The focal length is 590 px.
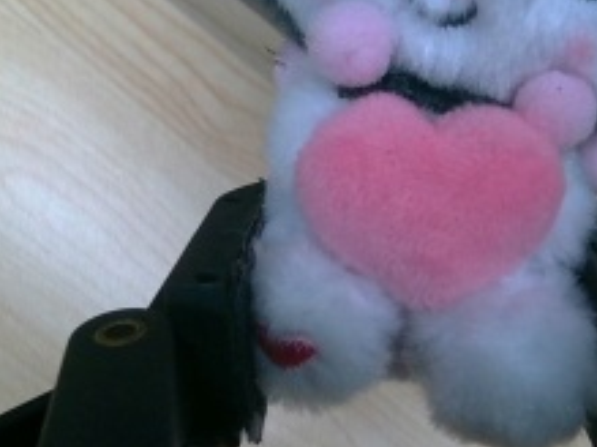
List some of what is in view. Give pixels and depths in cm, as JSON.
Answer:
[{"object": "plush toy", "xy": [432, 156], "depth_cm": 6.0}]

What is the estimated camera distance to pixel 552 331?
0.215 ft

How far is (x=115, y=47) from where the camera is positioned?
198 mm

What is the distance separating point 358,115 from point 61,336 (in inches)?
6.77

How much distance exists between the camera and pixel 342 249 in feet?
0.21

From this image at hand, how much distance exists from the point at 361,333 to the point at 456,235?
0.02 metres

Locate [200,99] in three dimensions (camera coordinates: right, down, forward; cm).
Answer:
(-3.1, -4.1, 19.7)

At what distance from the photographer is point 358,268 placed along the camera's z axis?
6.5cm

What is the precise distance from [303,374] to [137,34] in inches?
6.20

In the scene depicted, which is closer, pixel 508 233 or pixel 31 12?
pixel 508 233

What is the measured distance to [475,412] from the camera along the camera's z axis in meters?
0.07

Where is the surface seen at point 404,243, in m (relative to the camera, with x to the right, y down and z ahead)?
(0.011, 0.002, 0.062)

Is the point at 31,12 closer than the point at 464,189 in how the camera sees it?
No

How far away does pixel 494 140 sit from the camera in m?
0.06

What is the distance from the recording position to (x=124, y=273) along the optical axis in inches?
7.93

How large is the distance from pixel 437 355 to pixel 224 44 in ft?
0.50

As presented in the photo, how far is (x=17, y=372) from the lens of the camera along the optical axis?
206 mm
